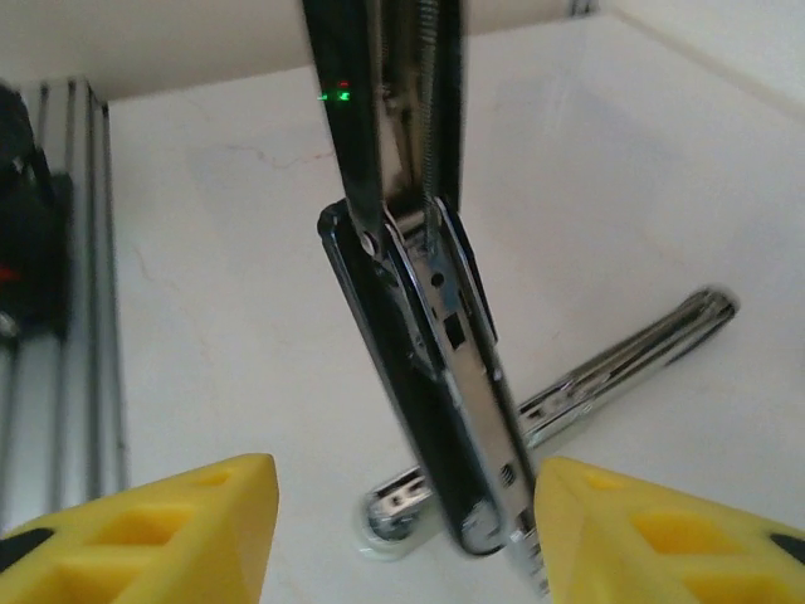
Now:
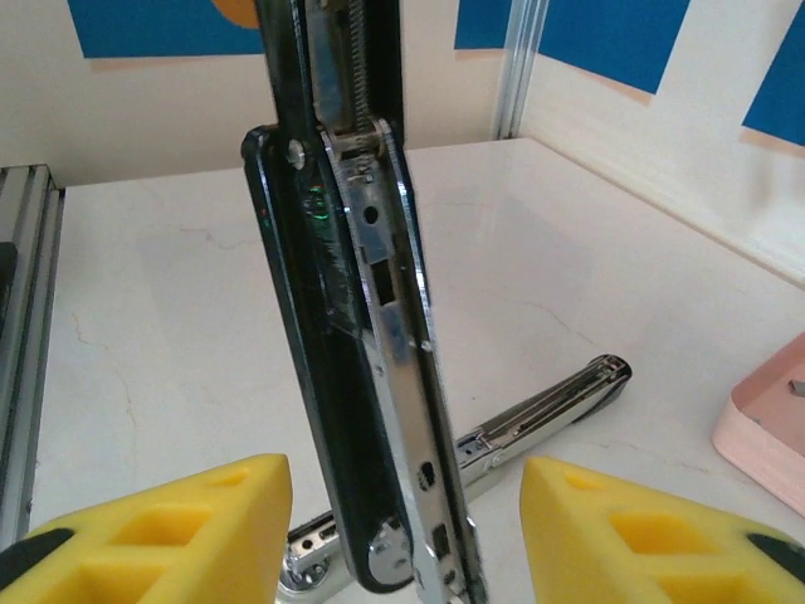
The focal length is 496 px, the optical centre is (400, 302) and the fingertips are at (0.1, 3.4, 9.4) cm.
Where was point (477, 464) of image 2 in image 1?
[564, 418]
